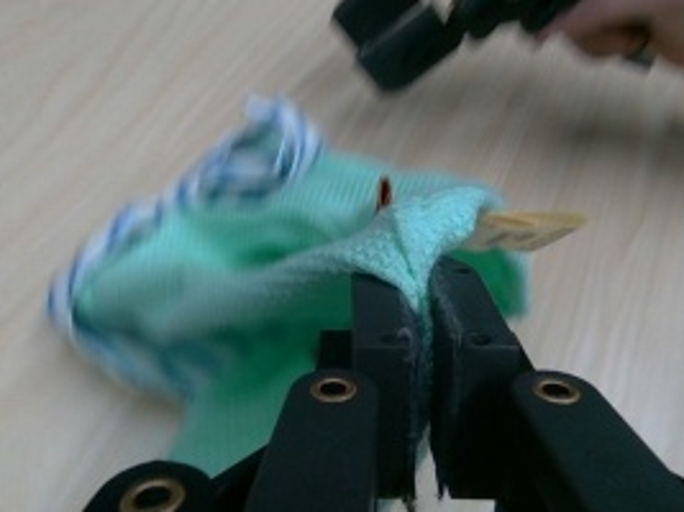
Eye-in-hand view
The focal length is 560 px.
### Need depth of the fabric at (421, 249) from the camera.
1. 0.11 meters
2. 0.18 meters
1

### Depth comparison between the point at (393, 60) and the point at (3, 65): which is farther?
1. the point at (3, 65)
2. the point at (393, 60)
1

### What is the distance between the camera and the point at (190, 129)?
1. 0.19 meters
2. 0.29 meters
2

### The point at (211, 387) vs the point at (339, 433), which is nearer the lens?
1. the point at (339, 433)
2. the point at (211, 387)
1

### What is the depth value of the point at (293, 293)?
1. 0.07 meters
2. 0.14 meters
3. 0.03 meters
2

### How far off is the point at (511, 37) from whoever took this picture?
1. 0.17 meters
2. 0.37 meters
2

